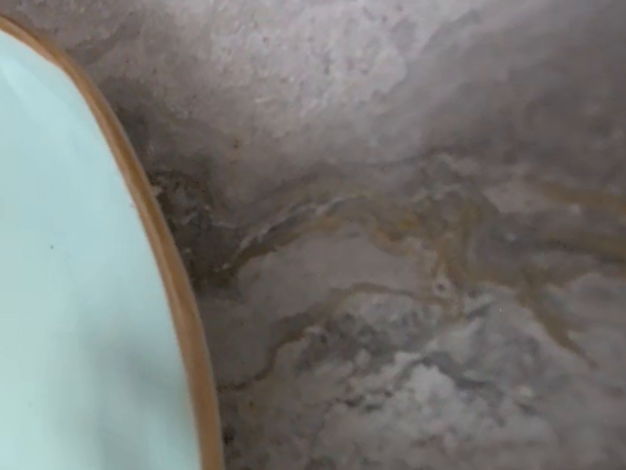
- How far away does point <589, 264> sit from the point where this was shot? In centimetres, please.
- It's about 9.4 centimetres away.
- Find the real distance, not the image one, between point <104, 419> and point <318, 232>. In centimetres, please.
- It comes to 4.9 centimetres.
- From where this photo was taken, how far away is point <293, 413>? In centimetres, please.
- Looks like 10.7 centimetres.
- What's the depth of point <318, 232> in this frame? In centimetres, please.
- 10.8 centimetres or so.
- What depth does the camera see point <535, 171> at? In centimetres, please.
- I'd say 9.7 centimetres.
